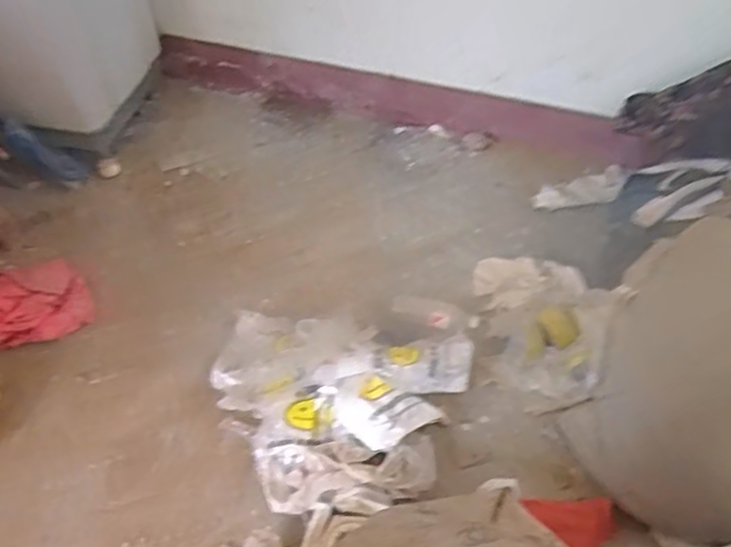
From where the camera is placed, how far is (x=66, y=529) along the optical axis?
1.36 meters

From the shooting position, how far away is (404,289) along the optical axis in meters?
1.78

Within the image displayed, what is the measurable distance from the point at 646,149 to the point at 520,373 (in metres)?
0.64

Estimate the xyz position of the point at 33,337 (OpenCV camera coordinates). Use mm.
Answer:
(-822, 161, 1601)

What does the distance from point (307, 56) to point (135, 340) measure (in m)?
0.96

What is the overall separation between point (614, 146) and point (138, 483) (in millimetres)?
1479

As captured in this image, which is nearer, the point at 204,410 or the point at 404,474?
the point at 404,474

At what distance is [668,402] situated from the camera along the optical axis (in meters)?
1.37

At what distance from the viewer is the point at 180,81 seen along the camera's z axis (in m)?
2.05

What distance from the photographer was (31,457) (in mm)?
1452

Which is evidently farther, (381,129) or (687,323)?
(381,129)

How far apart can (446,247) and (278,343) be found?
0.55 meters

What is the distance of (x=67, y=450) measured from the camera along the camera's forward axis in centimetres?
146.9

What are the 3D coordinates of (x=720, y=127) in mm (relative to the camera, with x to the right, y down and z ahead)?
(799, -323, 1547)

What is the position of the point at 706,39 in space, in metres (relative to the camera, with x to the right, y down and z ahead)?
(0.813, -0.554, 1.659)

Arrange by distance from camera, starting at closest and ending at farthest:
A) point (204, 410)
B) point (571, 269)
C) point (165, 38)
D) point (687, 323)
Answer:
point (687, 323) → point (204, 410) → point (571, 269) → point (165, 38)

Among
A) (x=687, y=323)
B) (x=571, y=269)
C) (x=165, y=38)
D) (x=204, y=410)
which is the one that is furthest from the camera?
(x=165, y=38)

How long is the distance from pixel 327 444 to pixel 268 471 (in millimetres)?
140

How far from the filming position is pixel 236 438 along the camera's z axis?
1501mm

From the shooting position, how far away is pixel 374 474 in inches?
52.69

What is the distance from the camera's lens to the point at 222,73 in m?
2.05

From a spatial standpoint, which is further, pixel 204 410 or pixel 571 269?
pixel 571 269

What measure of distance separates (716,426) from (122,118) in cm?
173.7
